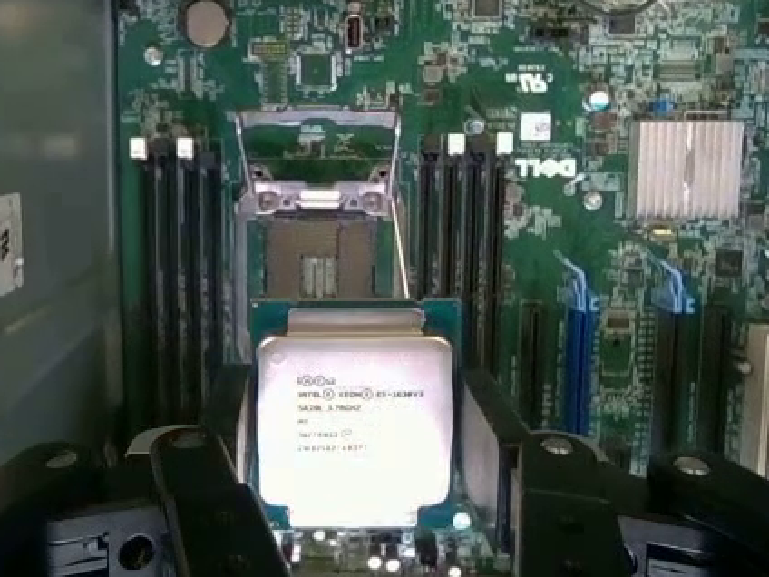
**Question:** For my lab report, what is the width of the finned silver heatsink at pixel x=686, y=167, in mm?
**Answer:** The breadth of the finned silver heatsink at pixel x=686, y=167 is about 46mm.

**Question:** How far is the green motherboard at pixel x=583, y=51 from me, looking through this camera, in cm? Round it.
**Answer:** The green motherboard at pixel x=583, y=51 appears at a camera distance of 31cm.

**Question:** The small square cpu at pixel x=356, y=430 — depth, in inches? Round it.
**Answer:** The range from the camera to the small square cpu at pixel x=356, y=430 is 5in.

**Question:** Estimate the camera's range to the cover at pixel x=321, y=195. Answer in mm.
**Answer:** The cover at pixel x=321, y=195 is at a depth of 313mm.

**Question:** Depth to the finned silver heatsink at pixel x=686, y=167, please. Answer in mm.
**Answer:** The distance from the camera to the finned silver heatsink at pixel x=686, y=167 is 301mm.

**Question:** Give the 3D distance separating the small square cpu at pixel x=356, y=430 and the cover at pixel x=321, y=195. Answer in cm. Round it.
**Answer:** The Euclidean distance from the small square cpu at pixel x=356, y=430 to the cover at pixel x=321, y=195 measures 18cm.

